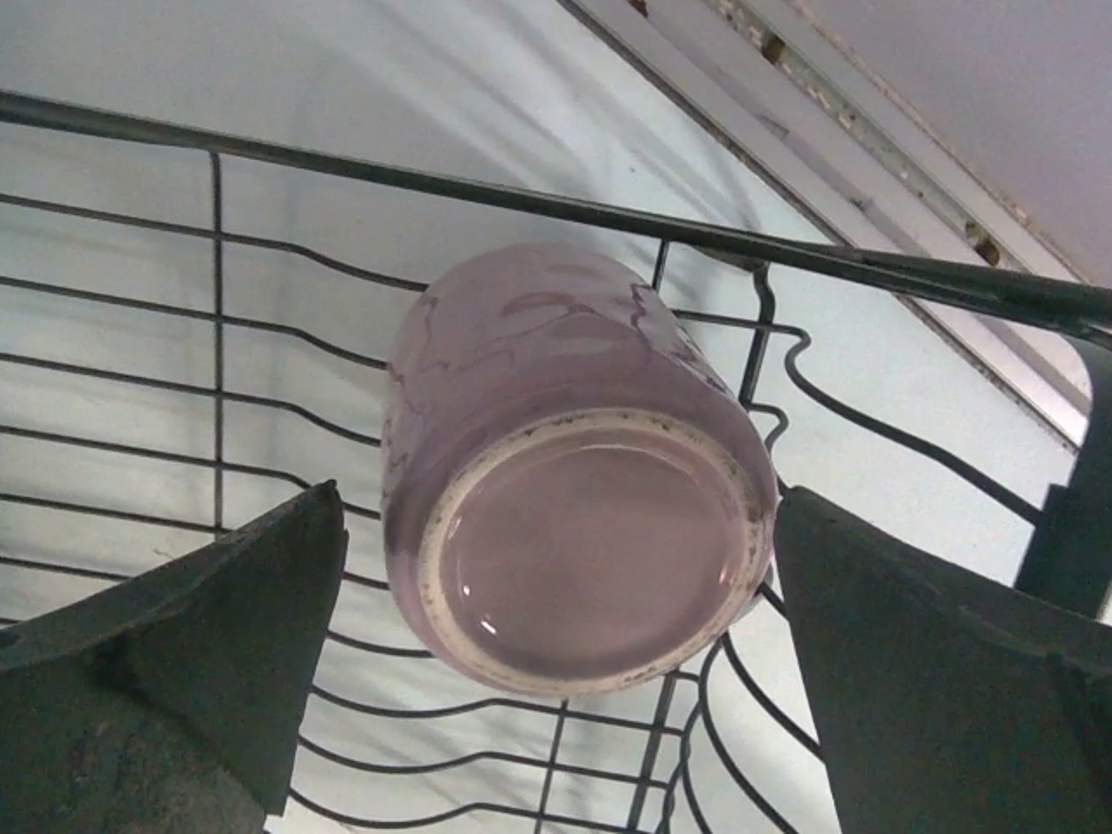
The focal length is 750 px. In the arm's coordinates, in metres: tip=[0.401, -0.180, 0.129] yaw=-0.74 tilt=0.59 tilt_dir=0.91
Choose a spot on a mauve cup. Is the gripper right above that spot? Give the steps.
Mauve cup: at (577, 490)
Going straight down, the gripper lands at: (557, 502)
Error right in the picture ≈ 0.004 m
Error up in the picture ≈ 0.004 m
Picture right, in the arm's axes = (cos(yaw), sin(yaw)) = (cos(-0.74), sin(-0.74)) = (0.738, -0.674)
Picture up, in the arm's axes = (-sin(yaw), cos(yaw)) = (0.674, 0.738)
Move = error right × picture right + error up × picture up = 0.004 × (0.738, -0.674) + 0.004 × (0.674, 0.738) = (0.006, 0.000) m
New position = tip + move = (0.401, -0.180) + (0.006, 0.000) = (0.407, -0.180) m
Length of the move = √(0.006² + 0.000²) = 0.006 m
Lined up (within 0.02 m)? 0.006 < 0.02, so yes
